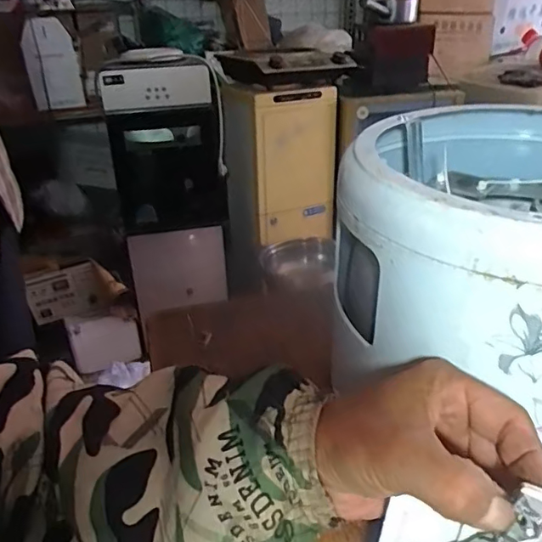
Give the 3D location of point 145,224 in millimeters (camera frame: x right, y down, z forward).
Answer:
(-374, -138, 1556)

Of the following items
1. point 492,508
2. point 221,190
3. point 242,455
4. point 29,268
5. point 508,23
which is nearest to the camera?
point 492,508

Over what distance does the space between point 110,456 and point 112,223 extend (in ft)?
6.21

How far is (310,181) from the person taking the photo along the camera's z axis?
1.74m

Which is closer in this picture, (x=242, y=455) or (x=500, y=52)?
(x=242, y=455)

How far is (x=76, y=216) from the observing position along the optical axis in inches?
79.64

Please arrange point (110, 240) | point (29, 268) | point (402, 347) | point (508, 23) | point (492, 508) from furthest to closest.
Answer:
point (508, 23) > point (110, 240) > point (29, 268) > point (402, 347) > point (492, 508)

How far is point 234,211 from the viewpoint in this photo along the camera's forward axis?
2.01 meters

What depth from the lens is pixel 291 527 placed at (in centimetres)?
27.4

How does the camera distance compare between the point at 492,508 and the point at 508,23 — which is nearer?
the point at 492,508

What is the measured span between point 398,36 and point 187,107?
31.84 inches

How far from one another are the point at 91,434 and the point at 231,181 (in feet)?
5.28

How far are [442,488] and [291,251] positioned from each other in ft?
5.13

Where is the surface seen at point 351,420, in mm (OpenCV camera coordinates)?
(40, 74, 260)

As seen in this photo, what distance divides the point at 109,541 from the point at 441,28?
230.0 cm

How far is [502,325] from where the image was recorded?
27.1 centimetres

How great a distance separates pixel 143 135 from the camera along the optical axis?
1.45m

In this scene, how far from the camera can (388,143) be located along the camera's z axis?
450 millimetres

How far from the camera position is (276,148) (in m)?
1.67

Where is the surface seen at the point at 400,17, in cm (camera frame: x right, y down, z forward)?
(42.1, -82.5, 169.7)

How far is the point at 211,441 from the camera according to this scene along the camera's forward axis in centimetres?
27.0

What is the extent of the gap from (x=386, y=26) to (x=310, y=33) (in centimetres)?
40.5
